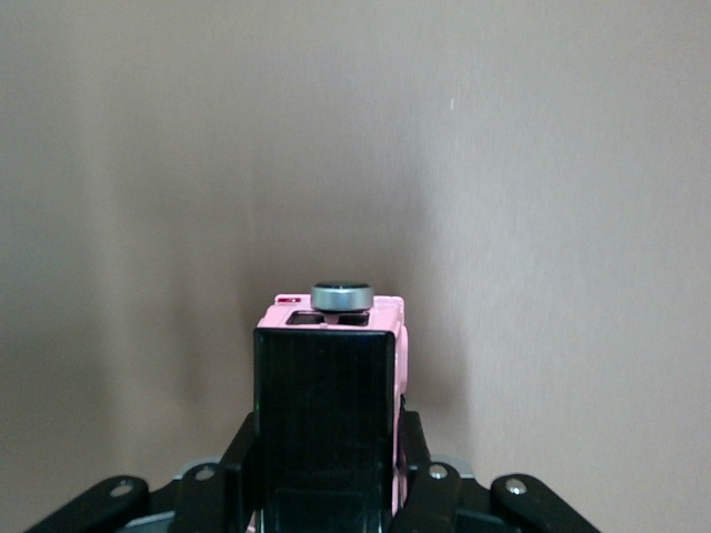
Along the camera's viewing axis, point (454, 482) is 11.1 cm out.
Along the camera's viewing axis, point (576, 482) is 17.3 cm out.
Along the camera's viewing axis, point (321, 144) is 17.1 cm out.
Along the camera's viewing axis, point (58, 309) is 18.2 cm out.
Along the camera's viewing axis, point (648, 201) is 16.5 cm out.
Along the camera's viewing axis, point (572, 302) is 16.9 cm out.
